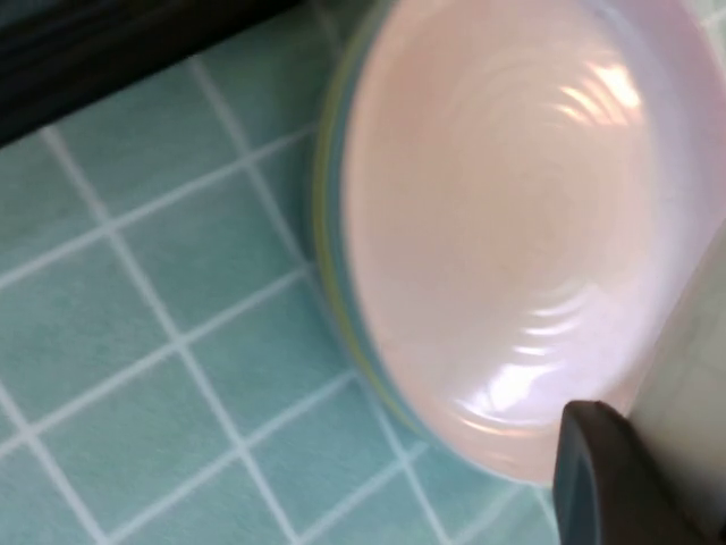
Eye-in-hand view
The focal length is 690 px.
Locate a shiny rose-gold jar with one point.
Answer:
Not in this picture
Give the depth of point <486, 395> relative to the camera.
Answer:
10.6 in
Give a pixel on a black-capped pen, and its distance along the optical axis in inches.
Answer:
Not in view
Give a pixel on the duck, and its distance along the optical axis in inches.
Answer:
Not in frame
